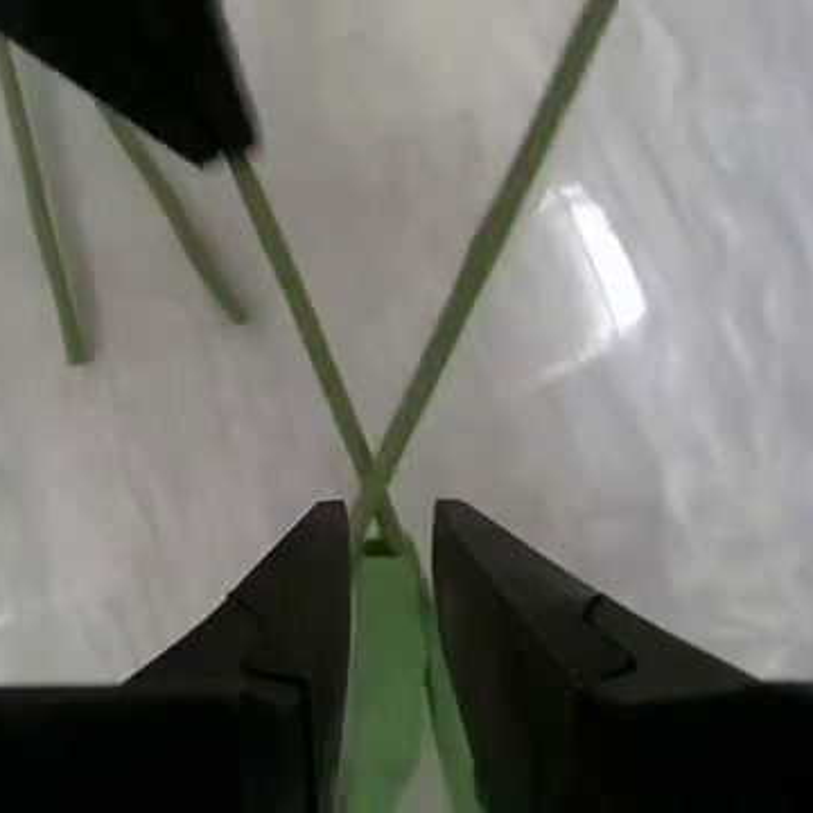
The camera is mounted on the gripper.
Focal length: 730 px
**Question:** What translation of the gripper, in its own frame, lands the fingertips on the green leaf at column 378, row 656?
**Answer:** 0.3 cm right, then 6.5 cm down, then 5.2 cm forward

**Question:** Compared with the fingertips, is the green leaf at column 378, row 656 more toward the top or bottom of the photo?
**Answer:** bottom

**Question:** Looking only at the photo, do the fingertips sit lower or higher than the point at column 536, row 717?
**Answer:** higher

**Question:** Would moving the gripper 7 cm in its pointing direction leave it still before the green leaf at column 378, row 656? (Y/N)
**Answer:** N

